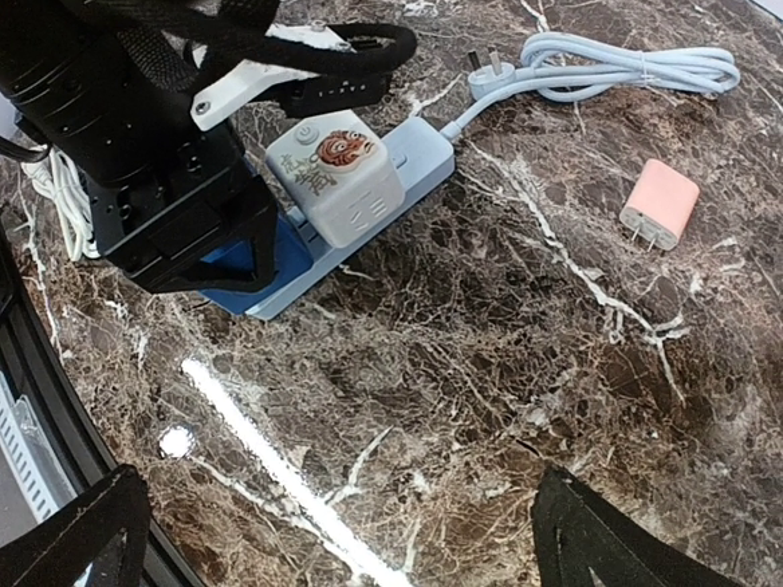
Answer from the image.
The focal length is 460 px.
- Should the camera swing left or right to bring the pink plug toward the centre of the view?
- Right
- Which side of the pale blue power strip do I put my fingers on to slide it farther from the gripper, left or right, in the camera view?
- Left
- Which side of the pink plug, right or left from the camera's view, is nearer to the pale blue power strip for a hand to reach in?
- Left
